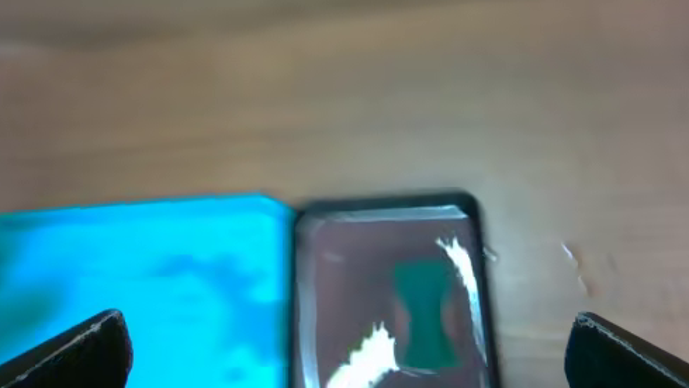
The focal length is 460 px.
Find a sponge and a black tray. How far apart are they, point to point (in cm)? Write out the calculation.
Sponge: at (423, 300), depth ≈ 43.8 cm
Black tray: at (321, 311), depth ≈ 45.2 cm
Offset in the image plane ≈ 10.0 cm
Depth offset = 45.2 - 43.8 = 1.4 cm
Straight-line distance = sqrt(offset in the image plane^2 + depth offset^2) = sqrt(10.0^2 + 1.4^2) = 10.1 cm
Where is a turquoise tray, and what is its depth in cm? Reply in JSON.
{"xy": [111, 284], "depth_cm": 51.0}
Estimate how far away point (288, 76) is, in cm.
57.3
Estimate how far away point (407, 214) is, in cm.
47.2
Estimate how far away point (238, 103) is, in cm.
57.3
